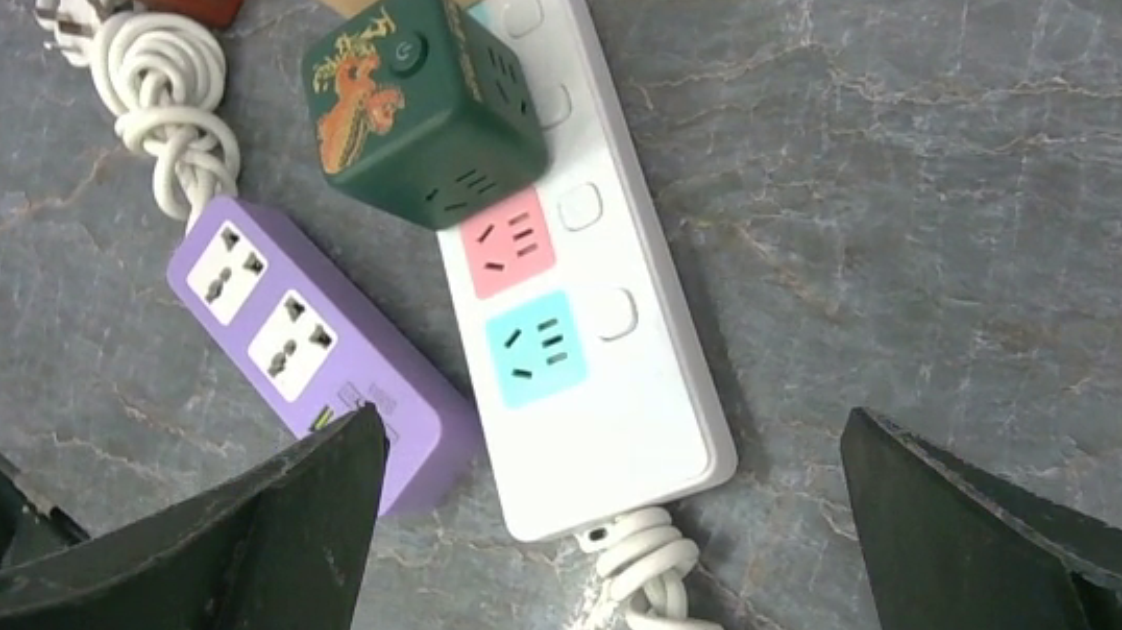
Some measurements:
Suppose the white power strip @ (601,418) is dragged straight away from the green plug @ (422,107). Which way does it move in the camera's view, left or right?
Right
If a robot misplaced the white power strip @ (601,418) onto the green plug @ (422,107)'s location, which direction in the image fixes it, left or right?
Right
